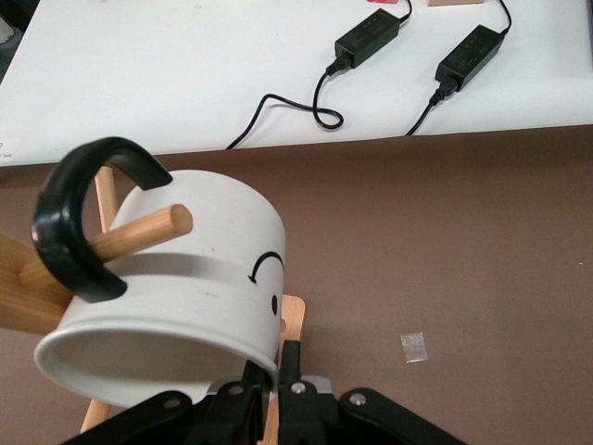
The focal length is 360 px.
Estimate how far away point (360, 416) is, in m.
0.10
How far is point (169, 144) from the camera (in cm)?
55.5
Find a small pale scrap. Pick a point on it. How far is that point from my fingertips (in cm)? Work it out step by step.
Where the fingertips would meet: at (276, 362), depth ~ 16.4 cm
Small pale scrap: at (412, 342), depth ~ 39.4 cm
Ahead = object depth - fingertip depth = 39.4 - 16.4 = 23.0 cm
Right of the fingertips ~ 13.5 cm
Down from the fingertips ~ 6.6 cm
Total distance = sqrt(ahead**2 + right**2 + down**2) = sqrt(23.0**2 + 13.5**2 + 6.6**2) = 27.5 cm
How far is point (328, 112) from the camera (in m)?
0.54
